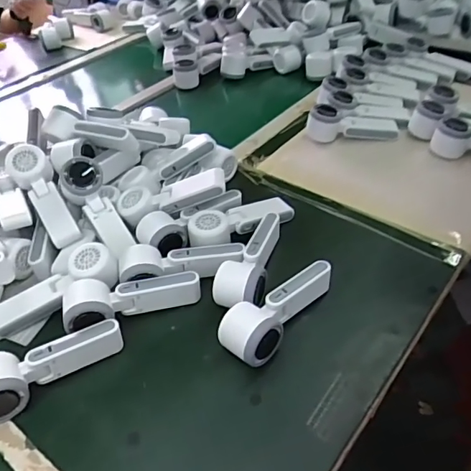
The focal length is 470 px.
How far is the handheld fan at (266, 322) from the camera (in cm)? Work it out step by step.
Endpoints: (324, 260), (240, 360)
Real span ≈ 15.7 cm
Span in the image = √((324 - 240)² + (360 - 260)²) = 131 px
Distance from the camera = focal length · real span / span in the image = 470 · 15.7 / 131 = 56.3 cm
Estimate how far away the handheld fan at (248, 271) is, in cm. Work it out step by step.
Endpoints: (271, 213), (247, 302)
Real span ≈ 12.1 cm
Span in the image = √((271 - 247)² + (302 - 213)²) = 92 px
Distance from the camera = focal length · real span / span in the image = 470 · 12.1 / 92 = 61.8 cm
